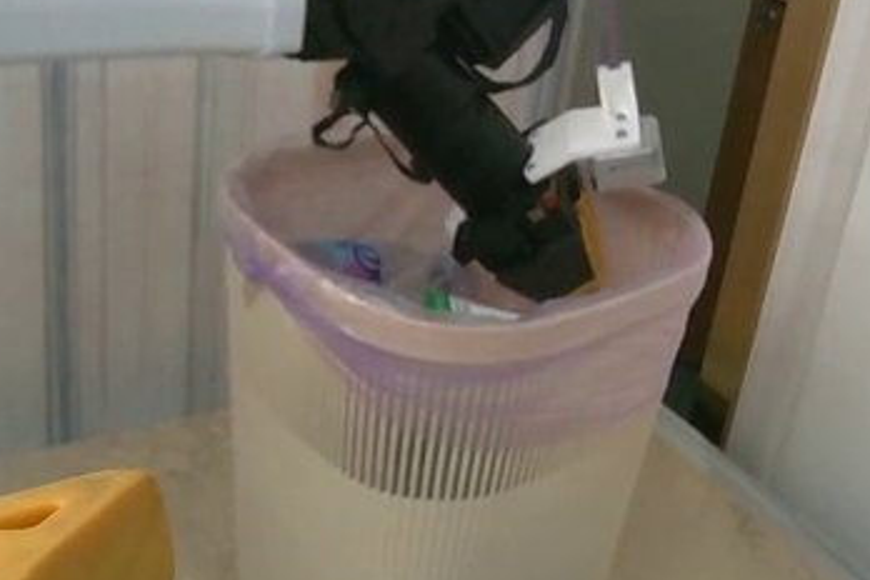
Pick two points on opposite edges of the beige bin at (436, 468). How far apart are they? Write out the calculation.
True span ≈ 23.9 cm
Edges: (232, 453), (647, 442)
Apparent span = √((647 − 232)² + (453 − 442)²) = 415 px
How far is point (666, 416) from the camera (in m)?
0.944
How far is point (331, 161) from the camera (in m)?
0.637
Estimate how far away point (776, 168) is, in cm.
91.4
